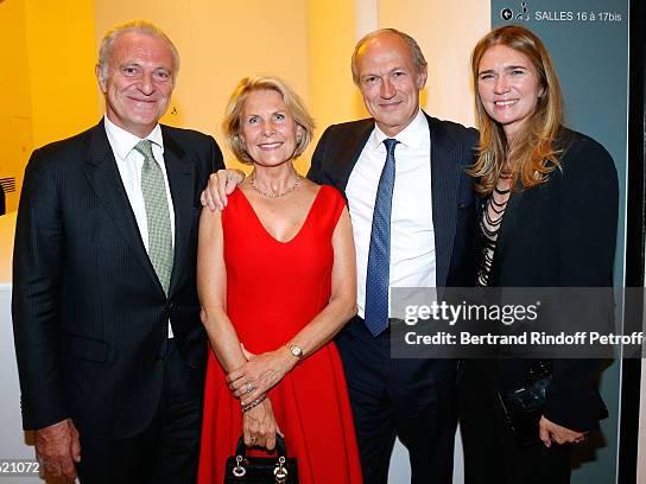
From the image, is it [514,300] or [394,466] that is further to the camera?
[394,466]

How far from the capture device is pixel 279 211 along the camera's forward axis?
2.12 metres

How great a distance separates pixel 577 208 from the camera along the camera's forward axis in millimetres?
1868

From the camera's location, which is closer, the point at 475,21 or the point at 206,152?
the point at 206,152

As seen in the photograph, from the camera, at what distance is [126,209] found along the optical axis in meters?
1.93

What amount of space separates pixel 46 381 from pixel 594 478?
2.31 meters

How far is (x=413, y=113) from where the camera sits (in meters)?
2.37

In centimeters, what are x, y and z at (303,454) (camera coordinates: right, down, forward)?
(-7, 73, 210)

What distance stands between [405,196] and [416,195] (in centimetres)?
4

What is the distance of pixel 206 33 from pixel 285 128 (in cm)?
457

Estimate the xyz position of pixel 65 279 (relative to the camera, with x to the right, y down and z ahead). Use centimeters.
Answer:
(-82, 12, 196)

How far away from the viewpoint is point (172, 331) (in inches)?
82.0

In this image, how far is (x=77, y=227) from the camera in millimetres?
1890

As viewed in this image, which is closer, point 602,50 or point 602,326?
point 602,326

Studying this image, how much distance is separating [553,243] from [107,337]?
4.76 ft

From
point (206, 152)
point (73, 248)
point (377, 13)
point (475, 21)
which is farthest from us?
point (377, 13)

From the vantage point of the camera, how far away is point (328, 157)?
2531 mm

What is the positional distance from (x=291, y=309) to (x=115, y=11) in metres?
5.20

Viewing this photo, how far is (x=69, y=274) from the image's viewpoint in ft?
6.39

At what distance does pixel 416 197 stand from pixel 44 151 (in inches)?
50.4

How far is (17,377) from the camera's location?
233 centimetres

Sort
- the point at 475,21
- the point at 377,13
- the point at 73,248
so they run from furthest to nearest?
the point at 377,13 → the point at 475,21 → the point at 73,248

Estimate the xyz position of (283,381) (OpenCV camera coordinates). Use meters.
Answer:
(-0.14, 0.48, 2.13)
